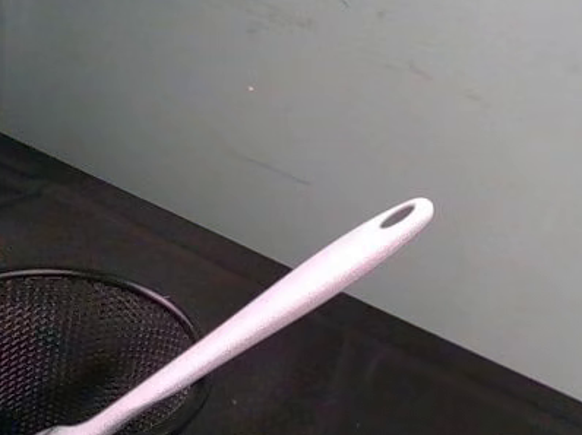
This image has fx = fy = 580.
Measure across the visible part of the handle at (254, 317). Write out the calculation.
Actual span ≈ 1.2 cm
Edges: (247, 306), (267, 336)
Apparent span = √((267 − 247)² + (336 − 306)²) = 36 px
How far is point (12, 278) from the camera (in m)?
0.217
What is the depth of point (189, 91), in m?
0.765
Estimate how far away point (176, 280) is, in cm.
39.1
